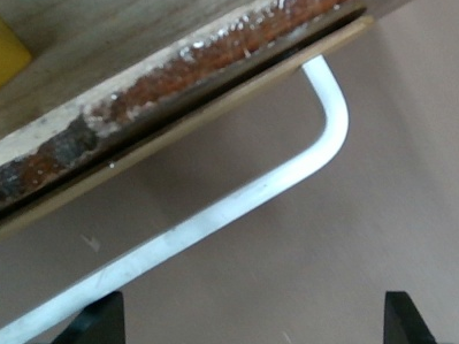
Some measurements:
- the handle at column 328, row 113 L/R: right
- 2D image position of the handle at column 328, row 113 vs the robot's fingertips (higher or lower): higher
